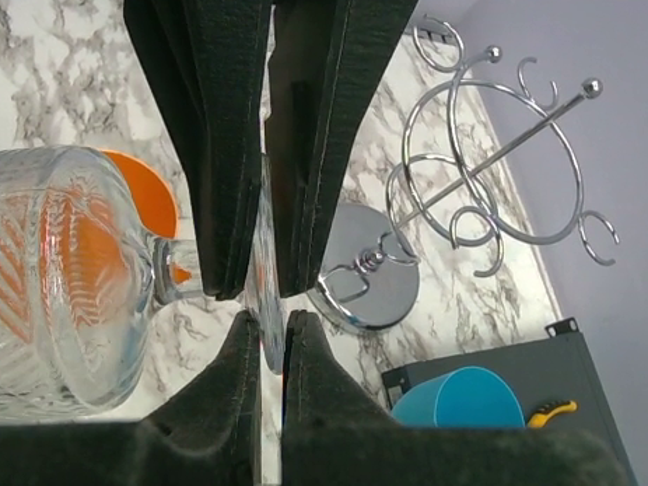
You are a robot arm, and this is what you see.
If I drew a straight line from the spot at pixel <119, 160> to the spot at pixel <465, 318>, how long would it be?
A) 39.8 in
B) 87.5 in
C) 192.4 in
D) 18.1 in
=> D
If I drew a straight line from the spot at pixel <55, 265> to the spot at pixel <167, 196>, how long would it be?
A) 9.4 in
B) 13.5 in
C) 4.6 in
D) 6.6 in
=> A
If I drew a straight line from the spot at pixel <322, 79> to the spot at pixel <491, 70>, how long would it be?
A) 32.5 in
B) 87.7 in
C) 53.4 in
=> A
